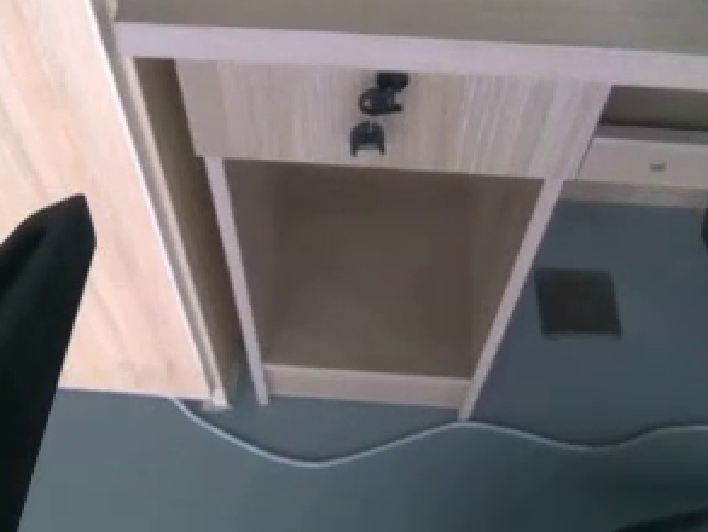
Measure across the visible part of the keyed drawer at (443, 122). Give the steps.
True size ≈ 28.4 cm
Opposite edges: (187, 110), (587, 130)
Apparent size = sqrt((587 - 187)^2 + (130 - 110)^2) = 400 px
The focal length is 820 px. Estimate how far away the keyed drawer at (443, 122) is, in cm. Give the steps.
Depth = focal length * true size / apparent size = 820 * 28.4 / 400 = 58.2 cm
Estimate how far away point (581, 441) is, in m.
1.100
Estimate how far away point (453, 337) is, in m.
1.048
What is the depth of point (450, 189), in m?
1.179
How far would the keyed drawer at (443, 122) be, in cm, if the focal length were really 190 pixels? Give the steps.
Depth = focal length * true size / apparent size = 190 * 28.4 / 400 = 13.5 cm
